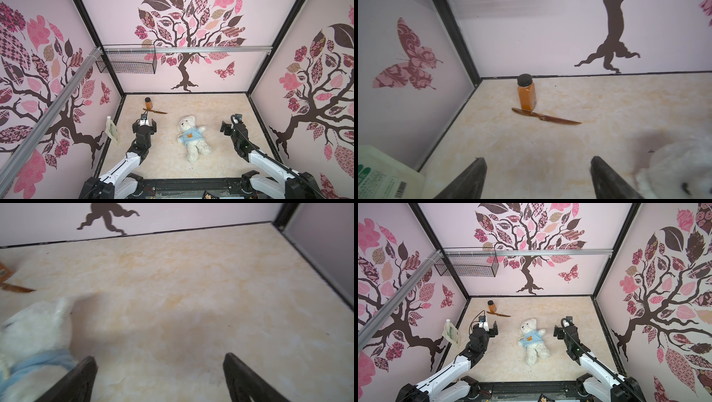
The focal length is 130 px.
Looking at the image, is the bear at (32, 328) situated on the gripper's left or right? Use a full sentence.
For alignment with the bear at (32, 328), the direction of travel is left.

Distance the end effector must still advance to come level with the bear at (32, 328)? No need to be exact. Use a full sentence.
The approach-axis offset between the TCP and the bear at (32, 328) is 9 cm.

